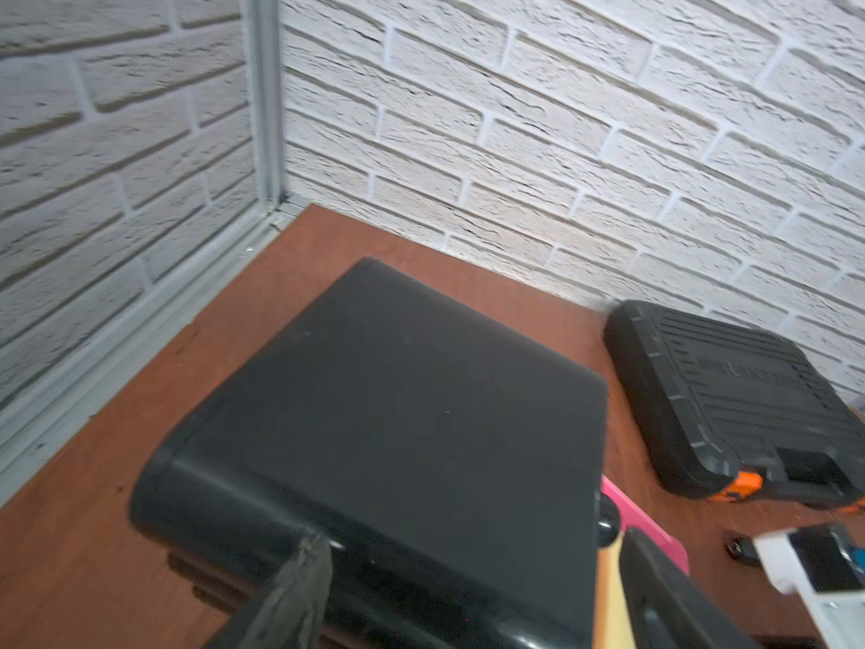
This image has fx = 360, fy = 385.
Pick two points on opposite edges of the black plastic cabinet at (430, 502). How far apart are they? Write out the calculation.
Real size ≈ 15.8 cm
Edges: (213, 391), (593, 586)
Apparent size = √((593 - 213)² + (586 - 391)²) = 427 px
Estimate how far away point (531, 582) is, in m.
0.13
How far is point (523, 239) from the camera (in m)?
0.62
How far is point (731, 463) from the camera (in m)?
0.39
